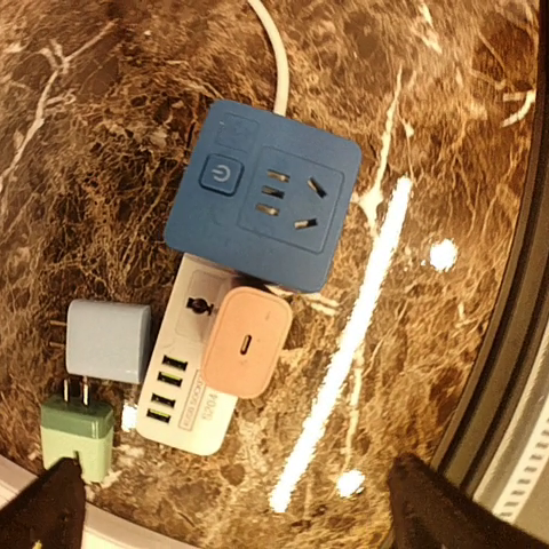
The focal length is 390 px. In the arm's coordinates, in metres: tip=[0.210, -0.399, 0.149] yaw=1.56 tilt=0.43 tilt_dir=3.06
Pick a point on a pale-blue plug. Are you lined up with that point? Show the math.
Pale-blue plug: at (109, 341)
Where the gripper would land: (232, 371)
Gap right in the picture ~ -0.064 m
Gap up in the picture ~ 0.022 m
Picture right, in the arm's axes = (cos(yaw), sin(yaw)) = (cos(1.56), sin(1.56)) = (0.011, 1.000)
Picture up, in the arm's axes = (-sin(yaw), cos(yaw)) = (-1.000, 0.011)
Move = gap right * picture right + gap up * picture up = -0.064 * (0.011, 1.000) + 0.022 * (-1.000, 0.011) = (-0.023, -0.064) m
New position = tip + move = (0.210, -0.399) + (-0.023, -0.064) = (0.187, -0.463) m
Distance to move = sqrt((-0.023)**2 + (-0.064)**2) = 0.068 m
Lined up (within 0.02 m)? 0.068 >= 0.02, so no
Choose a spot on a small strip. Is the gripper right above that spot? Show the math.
Small strip: at (183, 395)
Where the gripper would land: (232, 371)
Gap right in the picture ~ -0.026 m
Gap up in the picture ~ -0.006 m
Picture right, in the arm's axes = (cos(yaw), sin(yaw)) = (cos(1.56), sin(1.56)) = (0.011, 1.000)
Picture up, in the arm's axes = (-sin(yaw), cos(yaw)) = (-1.000, 0.011)
Move = gap right * picture right + gap up * picture up = -0.026 * (0.011, 1.000) + (-0.006) * (-1.000, 0.011) = (0.006, -0.026) m
New position = tip + move = (0.210, -0.399) + (0.006, -0.026) = (0.216, -0.425) m
Distance to move = sqrt(0.006**2 + (-0.026)**2) = 0.027 m
Lined up (within 0.02 m)? 0.027 >= 0.02, so no
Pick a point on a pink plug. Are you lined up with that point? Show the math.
Pink plug: at (245, 341)
Where the gripper would land: (232, 371)
Gap right in the picture ~ 0.005 m
Gap up in the picture ~ 0.030 m
Picture right, in the arm's axes = (cos(yaw), sin(yaw)) = (cos(1.56), sin(1.56)) = (0.011, 1.000)
Picture up, in the arm's axes = (-sin(yaw), cos(yaw)) = (-1.000, 0.011)
Move = gap right * picture right + gap up * picture up = 0.005 * (0.011, 1.000) + 0.030 * (-1.000, 0.011) = (-0.030, 0.005) m
New position = tip + move = (0.210, -0.399) + (-0.030, 0.005) = (0.180, -0.394) m
Distance to move = sqrt((-0.030)**2 + 0.005**2) = 0.030 m
Lined up (within 0.02 m)? 0.030 >= 0.02, so no
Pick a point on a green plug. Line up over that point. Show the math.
Green plug: at (77, 421)
Where the gripper would land: (232, 371)
Gap right in the picture ~ -0.088 m
Gap up in the picture ~ -0.025 m
Picture right, in the arm's axes = (cos(yaw), sin(yaw)) = (cos(1.56), sin(1.56)) = (0.011, 1.000)
Picture up, in the arm's axes = (-sin(yaw), cos(yaw)) = (-1.000, 0.011)
Move = gap right * picture right + gap up * picture up = -0.088 * (0.011, 1.000) + (-0.025) * (-1.000, 0.011) = (0.024, -0.088) m
New position = tip + move = (0.210, -0.399) + (0.024, -0.088) = (0.234, -0.487) m
Distance to move = sqrt(0.024**2 + (-0.088)**2) = 0.091 m
Lined up already (within 0.02 m)? 0.091 >= 0.02, so no
